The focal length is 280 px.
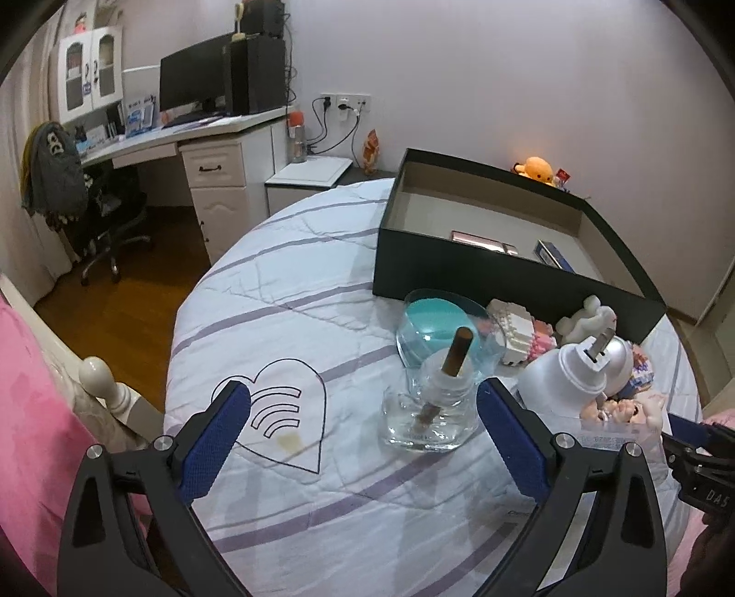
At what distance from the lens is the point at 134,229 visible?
150.4 centimetres

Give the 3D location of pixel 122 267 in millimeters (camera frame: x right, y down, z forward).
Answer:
(-1475, -217, 1281)

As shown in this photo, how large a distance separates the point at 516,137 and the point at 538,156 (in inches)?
6.10

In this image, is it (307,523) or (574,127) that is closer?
(307,523)

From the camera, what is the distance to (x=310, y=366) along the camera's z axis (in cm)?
15.6

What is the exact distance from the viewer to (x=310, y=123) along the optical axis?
1.207 m

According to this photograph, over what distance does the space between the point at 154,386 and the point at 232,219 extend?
29.35 inches

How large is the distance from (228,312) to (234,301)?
0.011 meters

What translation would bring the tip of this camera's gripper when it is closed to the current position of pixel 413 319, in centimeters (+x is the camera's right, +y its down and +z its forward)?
(3.0, -2.5, 2.8)

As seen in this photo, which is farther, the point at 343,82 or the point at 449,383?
the point at 343,82

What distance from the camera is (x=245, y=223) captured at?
3.520 feet

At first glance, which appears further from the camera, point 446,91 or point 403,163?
point 446,91

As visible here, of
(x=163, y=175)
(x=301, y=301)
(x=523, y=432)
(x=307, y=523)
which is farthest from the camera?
(x=163, y=175)

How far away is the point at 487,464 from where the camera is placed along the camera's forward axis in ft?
0.390

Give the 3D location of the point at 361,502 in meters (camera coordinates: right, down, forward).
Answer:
(0.000, 0.091, 0.105)

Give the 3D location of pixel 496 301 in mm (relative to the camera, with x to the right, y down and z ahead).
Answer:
(95, -1, 182)

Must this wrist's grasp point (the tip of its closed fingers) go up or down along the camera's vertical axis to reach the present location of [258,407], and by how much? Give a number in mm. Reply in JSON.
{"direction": "down", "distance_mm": 21}

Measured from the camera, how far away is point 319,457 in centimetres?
12.0

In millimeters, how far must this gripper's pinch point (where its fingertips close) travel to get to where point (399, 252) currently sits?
86

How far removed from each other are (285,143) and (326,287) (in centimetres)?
124.9

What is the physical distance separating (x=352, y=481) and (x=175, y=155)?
126.0 cm

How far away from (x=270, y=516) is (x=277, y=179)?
3.996 ft

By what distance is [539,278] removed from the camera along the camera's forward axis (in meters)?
0.165

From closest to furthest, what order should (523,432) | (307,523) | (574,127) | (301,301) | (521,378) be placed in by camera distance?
1. (523,432)
2. (307,523)
3. (521,378)
4. (301,301)
5. (574,127)

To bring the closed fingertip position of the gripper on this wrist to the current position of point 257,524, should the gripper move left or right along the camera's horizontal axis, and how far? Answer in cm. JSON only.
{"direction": "left", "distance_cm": 4.6}

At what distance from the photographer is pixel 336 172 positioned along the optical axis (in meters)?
1.163

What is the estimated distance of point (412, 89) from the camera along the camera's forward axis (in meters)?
1.017
